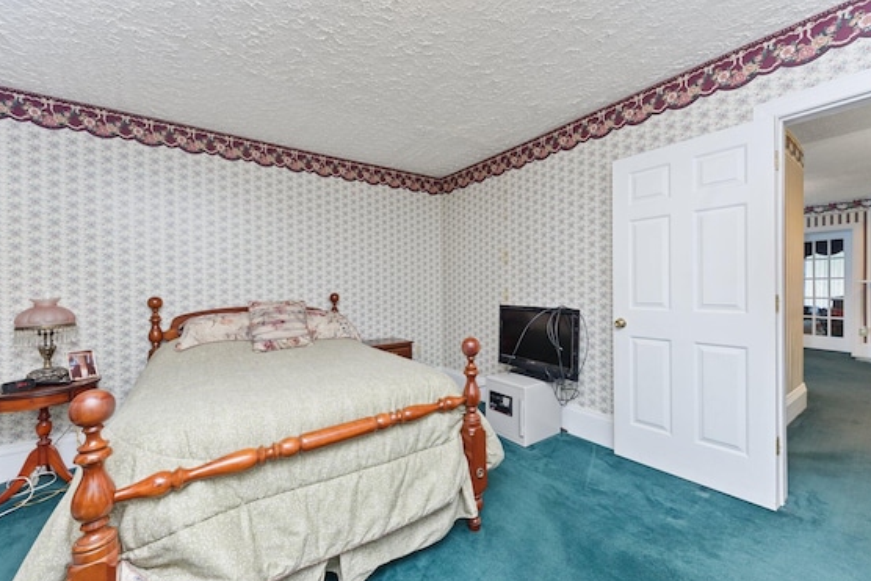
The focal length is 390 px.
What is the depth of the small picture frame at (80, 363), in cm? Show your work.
Edge pixels: (79, 350), (84, 379)
Real size ≈ 20.1 cm
Size in pixels = √((84 − 79)² + (379 − 350)²) = 29 px
Distance = focal length × real size / size in pixels = 390 × 20.1 / 29 = 270.3 cm
